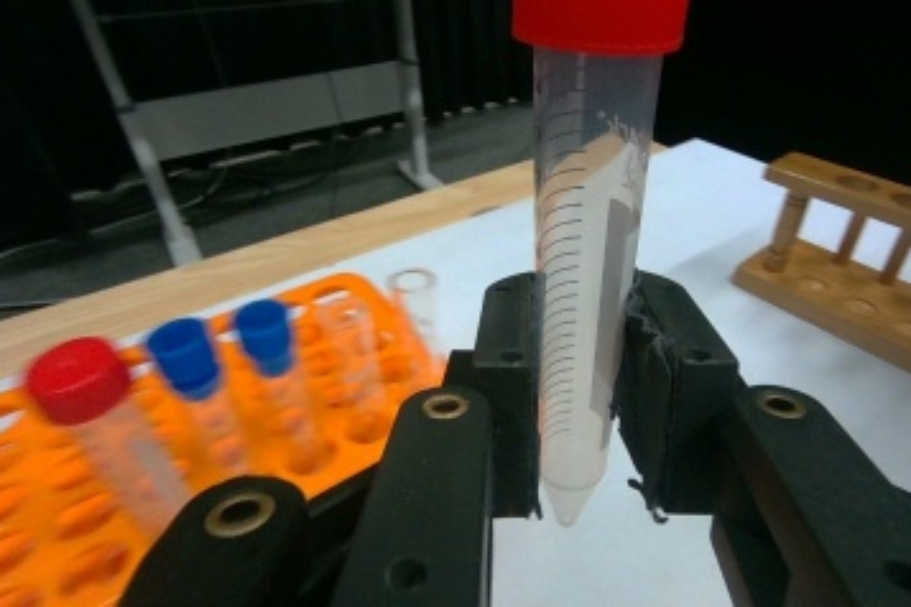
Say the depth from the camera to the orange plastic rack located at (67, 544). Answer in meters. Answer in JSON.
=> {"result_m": 0.173}
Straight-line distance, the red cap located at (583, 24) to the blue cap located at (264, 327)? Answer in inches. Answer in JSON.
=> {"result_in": 5.1}
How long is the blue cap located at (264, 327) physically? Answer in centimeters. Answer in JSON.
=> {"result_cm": 2.2}
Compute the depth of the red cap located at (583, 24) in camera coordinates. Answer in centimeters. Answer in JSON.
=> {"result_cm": 6.0}
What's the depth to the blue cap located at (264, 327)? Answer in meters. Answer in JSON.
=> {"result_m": 0.155}
